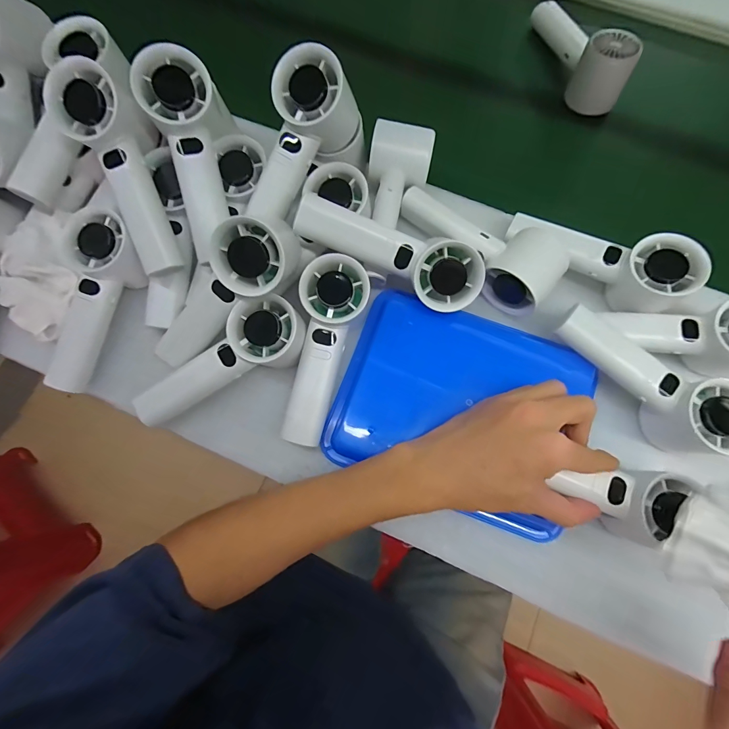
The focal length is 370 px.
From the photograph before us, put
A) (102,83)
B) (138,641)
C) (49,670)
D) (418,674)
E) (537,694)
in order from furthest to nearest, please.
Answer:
(537,694), (418,674), (102,83), (138,641), (49,670)

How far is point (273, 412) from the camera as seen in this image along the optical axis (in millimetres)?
320

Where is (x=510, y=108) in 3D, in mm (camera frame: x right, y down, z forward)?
(200, -351, 513)

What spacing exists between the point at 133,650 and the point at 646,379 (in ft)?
1.334

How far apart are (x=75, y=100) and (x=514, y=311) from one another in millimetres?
401

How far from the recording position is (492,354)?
322 mm

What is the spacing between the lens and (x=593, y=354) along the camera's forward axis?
30.7 cm

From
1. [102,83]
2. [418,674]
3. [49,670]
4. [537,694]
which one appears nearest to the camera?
[49,670]

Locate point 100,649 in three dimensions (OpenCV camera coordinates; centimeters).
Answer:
(-15.7, 16.9, 22.1)

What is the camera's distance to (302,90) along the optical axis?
0.290m

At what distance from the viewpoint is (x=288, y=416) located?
31.8cm

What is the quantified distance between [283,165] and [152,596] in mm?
336

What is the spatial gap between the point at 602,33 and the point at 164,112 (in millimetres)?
449

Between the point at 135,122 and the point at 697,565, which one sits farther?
the point at 135,122

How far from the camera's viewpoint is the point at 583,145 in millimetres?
539

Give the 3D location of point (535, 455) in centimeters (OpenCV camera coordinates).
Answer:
(10.9, 5.8, 23.8)

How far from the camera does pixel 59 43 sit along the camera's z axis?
1.097ft

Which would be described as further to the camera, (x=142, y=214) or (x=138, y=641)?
(x=142, y=214)

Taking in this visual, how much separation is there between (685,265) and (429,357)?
22.4 cm

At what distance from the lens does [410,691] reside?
0.391m

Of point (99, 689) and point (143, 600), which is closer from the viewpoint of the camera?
point (99, 689)

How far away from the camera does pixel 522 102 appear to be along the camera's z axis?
509 millimetres

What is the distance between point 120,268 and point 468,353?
0.310m
